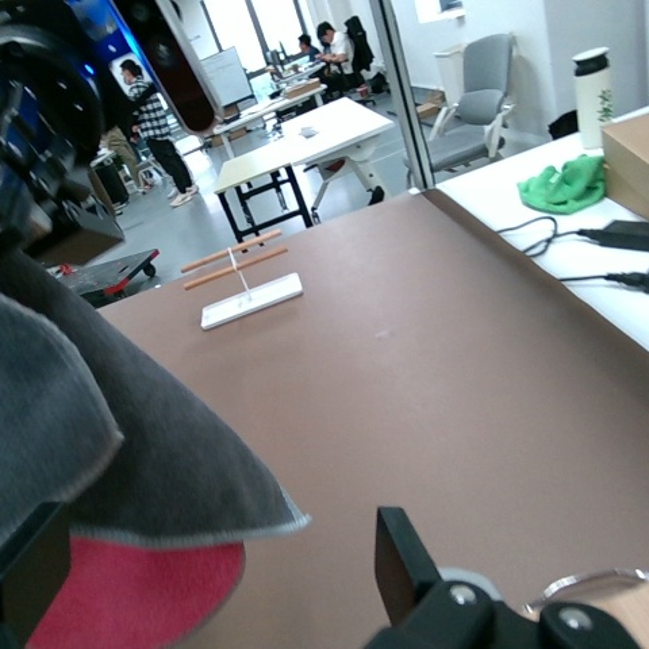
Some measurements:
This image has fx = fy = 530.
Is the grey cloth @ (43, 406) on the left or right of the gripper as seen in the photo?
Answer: Left
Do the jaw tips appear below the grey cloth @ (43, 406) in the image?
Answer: Yes
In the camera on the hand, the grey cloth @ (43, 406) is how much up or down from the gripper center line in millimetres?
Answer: 22 mm up
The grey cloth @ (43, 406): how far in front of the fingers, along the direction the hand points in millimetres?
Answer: About 49 mm
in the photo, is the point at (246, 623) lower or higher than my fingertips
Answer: Lower
